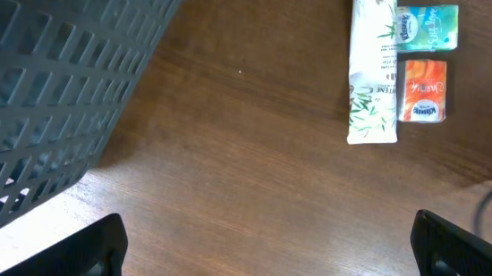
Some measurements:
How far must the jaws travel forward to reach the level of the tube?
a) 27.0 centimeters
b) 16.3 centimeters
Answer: a
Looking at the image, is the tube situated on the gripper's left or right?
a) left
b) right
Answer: b
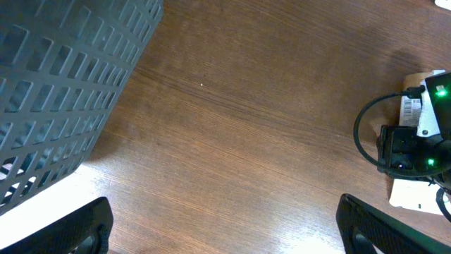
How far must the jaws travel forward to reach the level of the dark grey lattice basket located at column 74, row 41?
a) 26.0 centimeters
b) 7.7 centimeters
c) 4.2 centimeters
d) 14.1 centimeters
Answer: d
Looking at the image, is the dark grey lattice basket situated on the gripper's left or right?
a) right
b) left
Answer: b
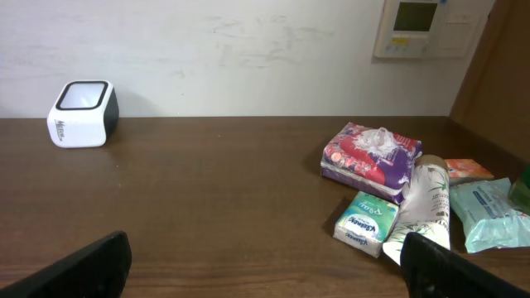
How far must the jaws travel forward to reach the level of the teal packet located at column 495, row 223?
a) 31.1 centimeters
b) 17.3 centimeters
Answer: b
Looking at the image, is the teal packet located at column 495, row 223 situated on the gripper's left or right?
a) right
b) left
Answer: a
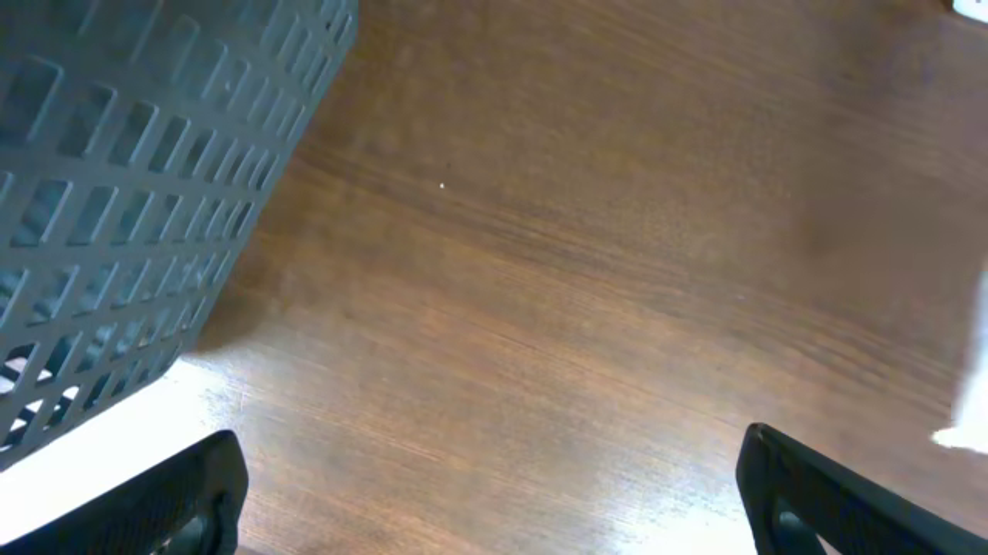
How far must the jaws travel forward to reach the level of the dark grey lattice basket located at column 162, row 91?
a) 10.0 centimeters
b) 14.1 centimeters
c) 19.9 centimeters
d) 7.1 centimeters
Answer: b
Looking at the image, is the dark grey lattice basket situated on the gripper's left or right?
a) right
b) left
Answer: b
